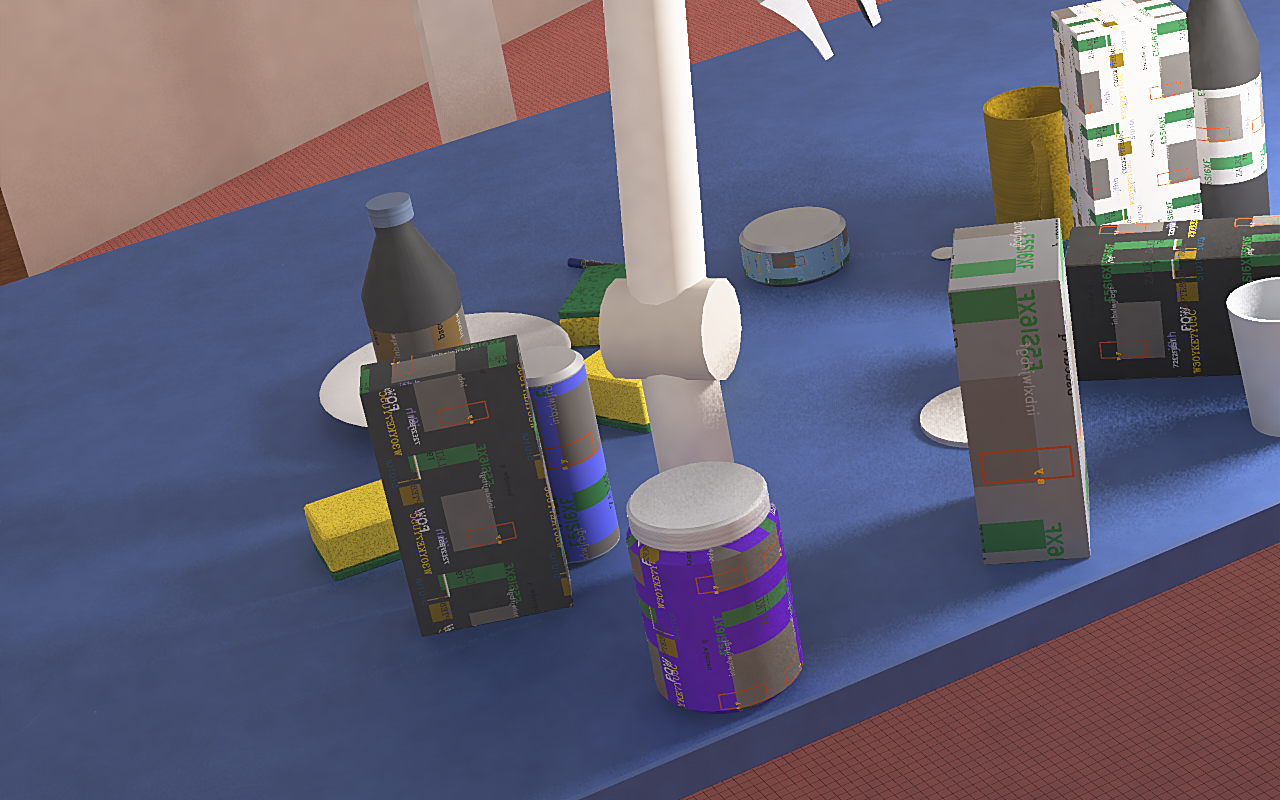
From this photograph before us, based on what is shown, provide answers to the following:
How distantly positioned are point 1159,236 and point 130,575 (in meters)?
0.73

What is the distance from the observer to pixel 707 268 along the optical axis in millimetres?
1904

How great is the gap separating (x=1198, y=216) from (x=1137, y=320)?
0.17 m

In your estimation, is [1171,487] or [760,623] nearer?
[760,623]

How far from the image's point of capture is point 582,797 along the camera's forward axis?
4.199 feet

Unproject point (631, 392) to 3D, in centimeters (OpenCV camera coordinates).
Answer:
(-0.6, -0.5, 164.6)

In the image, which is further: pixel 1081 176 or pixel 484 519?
pixel 1081 176

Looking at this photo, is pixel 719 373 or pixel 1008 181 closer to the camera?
pixel 719 373

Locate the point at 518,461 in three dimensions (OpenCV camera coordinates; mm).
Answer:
(-73, 37, 1415)

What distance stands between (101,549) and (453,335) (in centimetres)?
29.4

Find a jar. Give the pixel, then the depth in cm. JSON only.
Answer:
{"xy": [713, 587], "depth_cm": 128.2}

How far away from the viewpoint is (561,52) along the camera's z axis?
5.14 metres

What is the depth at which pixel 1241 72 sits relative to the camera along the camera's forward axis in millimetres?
1731

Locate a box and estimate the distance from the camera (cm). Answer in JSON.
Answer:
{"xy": [466, 484], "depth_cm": 141.8}

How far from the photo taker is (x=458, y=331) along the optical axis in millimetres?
1599

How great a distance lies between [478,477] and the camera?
4.649 ft

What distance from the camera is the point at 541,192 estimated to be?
2.13 m

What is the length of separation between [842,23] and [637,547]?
1231 millimetres

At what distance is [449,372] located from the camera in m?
1.39
